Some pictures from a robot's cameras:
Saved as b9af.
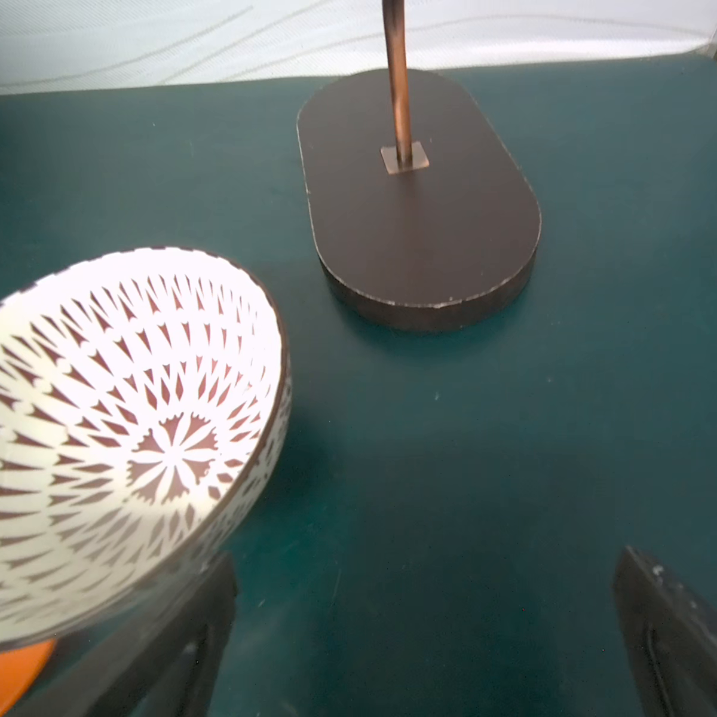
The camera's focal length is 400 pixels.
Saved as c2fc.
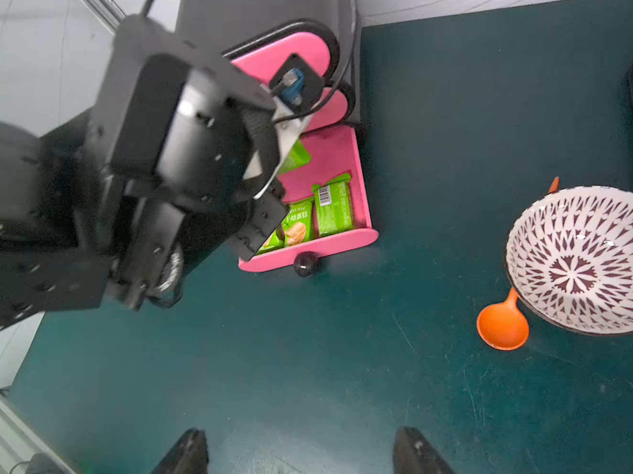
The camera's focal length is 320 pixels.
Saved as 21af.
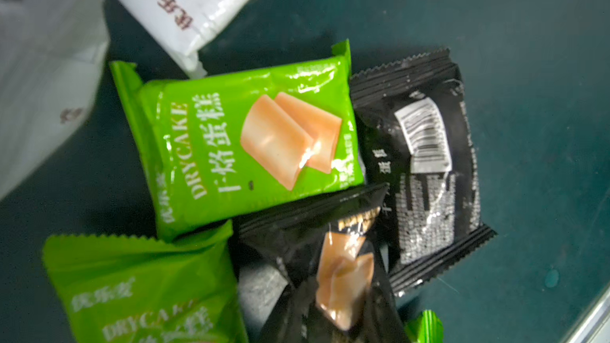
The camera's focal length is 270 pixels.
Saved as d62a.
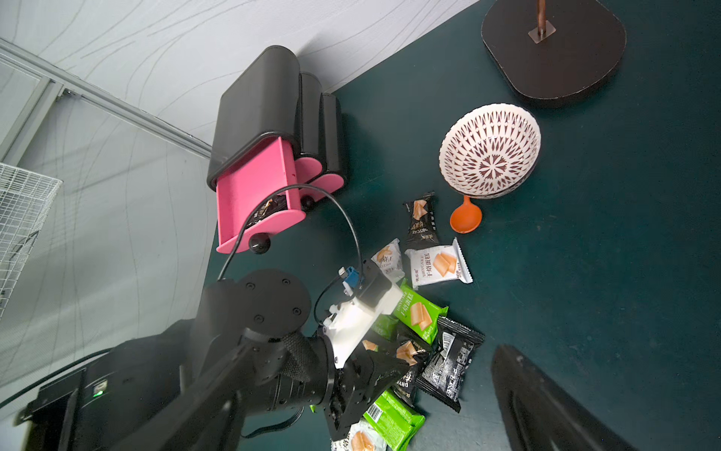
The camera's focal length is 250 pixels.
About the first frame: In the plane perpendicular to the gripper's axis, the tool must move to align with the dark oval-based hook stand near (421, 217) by 0.3 centimetres to the right and 4.8 centimetres up.
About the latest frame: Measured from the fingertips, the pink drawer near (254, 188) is 40.0 centimetres away.
